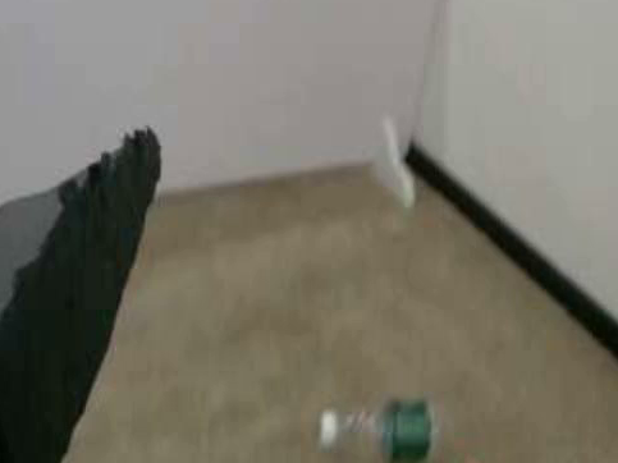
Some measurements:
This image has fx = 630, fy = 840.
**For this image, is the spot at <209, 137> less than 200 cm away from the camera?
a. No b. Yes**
b

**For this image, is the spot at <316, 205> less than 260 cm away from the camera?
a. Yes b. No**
a

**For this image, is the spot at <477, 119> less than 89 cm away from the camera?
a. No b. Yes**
a

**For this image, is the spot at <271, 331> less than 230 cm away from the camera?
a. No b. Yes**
b

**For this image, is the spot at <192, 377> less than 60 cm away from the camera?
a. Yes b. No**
b

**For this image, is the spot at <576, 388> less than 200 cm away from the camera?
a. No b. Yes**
b

